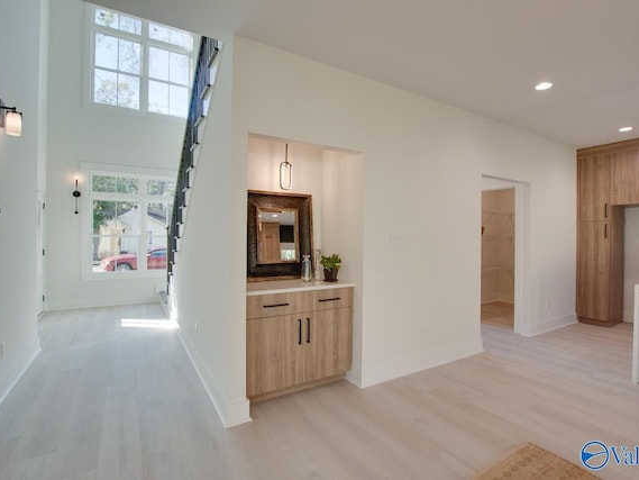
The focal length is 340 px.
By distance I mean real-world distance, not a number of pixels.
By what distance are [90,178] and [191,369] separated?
4782 mm

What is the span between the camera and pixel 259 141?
10.7ft

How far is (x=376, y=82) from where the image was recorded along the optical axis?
10.2 feet

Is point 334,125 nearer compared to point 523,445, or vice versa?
point 523,445

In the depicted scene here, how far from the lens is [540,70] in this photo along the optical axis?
2.79m

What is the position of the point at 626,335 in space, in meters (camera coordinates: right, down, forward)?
(4.22, 1.31, 4.54)

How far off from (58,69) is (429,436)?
26.0ft

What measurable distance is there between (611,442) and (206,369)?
10.0 ft

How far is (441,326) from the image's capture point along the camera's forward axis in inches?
141

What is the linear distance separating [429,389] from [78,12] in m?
8.34

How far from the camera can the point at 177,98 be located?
7242mm

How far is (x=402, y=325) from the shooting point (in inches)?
129

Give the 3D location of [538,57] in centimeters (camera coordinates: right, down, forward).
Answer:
(171, -142, 259)

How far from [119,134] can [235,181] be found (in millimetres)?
5398

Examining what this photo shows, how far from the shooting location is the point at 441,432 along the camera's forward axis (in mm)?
2302

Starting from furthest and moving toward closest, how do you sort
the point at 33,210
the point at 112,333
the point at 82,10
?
the point at 82,10, the point at 112,333, the point at 33,210

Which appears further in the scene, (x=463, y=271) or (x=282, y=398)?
(x=463, y=271)

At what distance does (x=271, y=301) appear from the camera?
106 inches

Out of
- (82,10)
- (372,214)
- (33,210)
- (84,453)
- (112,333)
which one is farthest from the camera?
(82,10)

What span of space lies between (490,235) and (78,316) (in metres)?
7.83

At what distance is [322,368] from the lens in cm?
296

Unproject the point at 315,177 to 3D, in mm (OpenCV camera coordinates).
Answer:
(-43, -661, 3576)
